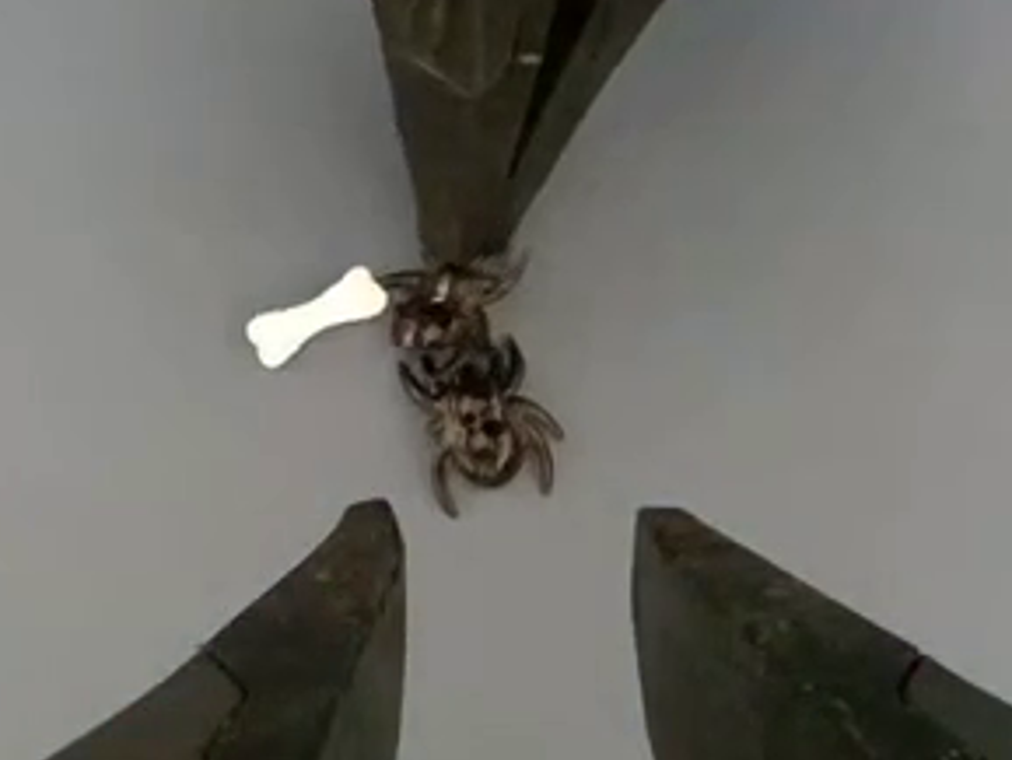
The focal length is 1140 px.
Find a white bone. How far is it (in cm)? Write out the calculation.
Location: (351, 302)
Opposite edges: (257, 347), (379, 286)
Size in the image = √((379 - 257)² + (347 - 286)²) = 136 px
Actual size ≈ 2.5 cm
Depth = focal length × actual size / size in the image = 1140 × 2.5 / 136 = 21.0 cm
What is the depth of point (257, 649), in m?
0.07
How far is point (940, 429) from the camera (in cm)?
20.7
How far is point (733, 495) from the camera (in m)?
0.20
